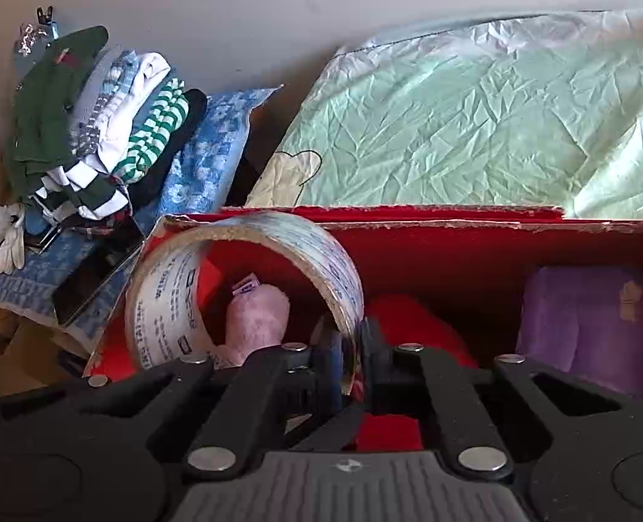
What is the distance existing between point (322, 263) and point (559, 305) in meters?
0.12

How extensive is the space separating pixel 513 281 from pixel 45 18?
3.085 ft

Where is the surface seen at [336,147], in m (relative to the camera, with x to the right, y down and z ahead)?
(0.015, -0.115, 0.456)

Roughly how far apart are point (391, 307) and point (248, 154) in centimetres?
40.2

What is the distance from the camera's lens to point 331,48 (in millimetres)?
596

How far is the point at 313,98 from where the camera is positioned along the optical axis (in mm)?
527

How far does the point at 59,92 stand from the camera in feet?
1.46

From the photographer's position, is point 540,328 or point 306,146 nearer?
point 540,328

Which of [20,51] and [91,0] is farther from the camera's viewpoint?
[20,51]

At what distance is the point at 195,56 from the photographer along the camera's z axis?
704 mm

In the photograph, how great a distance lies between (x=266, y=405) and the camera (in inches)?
2.93

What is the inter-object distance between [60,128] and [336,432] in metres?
0.50

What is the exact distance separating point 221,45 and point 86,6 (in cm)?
30.3

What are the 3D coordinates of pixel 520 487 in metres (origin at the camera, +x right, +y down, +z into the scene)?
(0.025, 0.031, 0.052)

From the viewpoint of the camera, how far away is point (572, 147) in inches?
13.11

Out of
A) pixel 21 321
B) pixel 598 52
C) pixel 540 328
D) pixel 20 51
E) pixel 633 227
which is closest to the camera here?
pixel 633 227

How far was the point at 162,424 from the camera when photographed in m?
0.07

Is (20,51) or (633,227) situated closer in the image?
(633,227)

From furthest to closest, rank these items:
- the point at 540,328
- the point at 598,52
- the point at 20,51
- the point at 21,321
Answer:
1. the point at 21,321
2. the point at 20,51
3. the point at 598,52
4. the point at 540,328

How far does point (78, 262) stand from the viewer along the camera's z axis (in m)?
0.59

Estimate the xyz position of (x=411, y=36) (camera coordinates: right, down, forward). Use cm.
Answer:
(10.9, -27.4, 50.9)

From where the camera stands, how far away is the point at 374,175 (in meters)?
0.41

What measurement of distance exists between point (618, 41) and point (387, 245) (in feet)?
1.23
